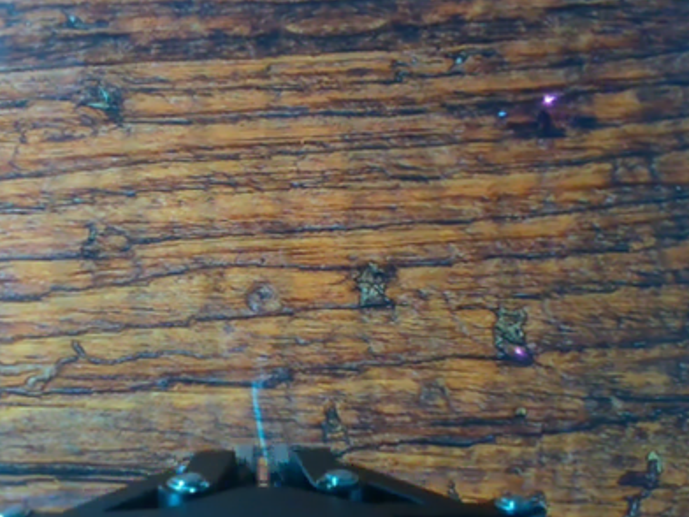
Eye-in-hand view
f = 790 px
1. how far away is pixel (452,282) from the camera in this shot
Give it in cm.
43.2cm
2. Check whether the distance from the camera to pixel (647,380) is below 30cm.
no
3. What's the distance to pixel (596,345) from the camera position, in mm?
437mm
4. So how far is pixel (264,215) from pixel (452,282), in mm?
107mm
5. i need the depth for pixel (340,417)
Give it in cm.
42.9cm
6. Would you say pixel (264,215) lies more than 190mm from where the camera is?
yes
